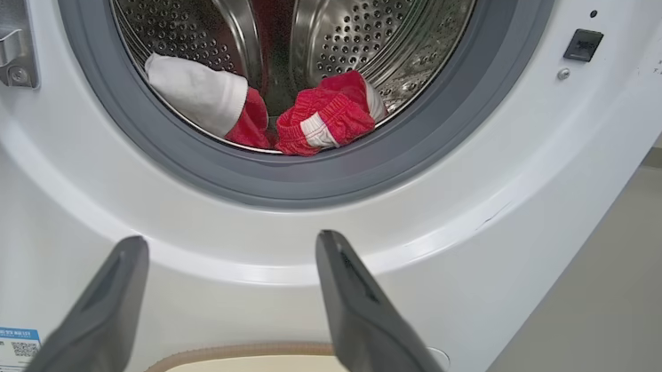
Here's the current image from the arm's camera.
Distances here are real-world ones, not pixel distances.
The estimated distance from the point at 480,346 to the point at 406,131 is 276 millimetres.
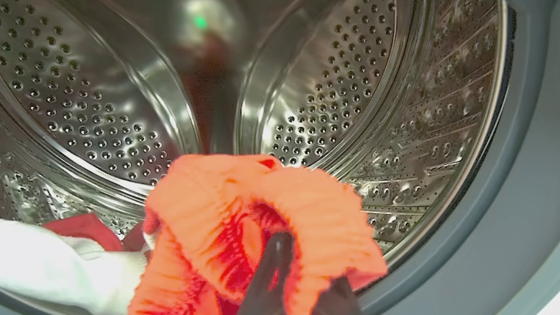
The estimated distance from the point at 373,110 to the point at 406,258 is 259 millimetres.
